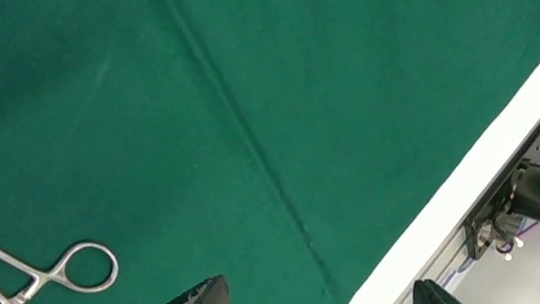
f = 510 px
the instrument at 39,278 left or right of hand - Left
fingertip plane to the instrument at 39,278 - 4 cm
